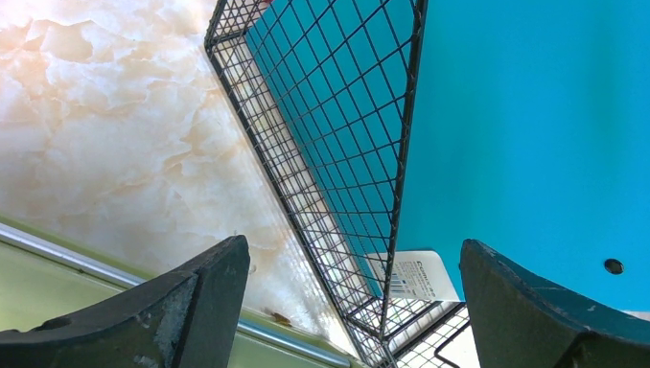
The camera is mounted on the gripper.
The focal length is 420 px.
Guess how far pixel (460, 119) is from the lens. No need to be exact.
~8 in
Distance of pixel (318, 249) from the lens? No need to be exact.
~13 in
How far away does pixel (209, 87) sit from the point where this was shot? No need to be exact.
~13 in
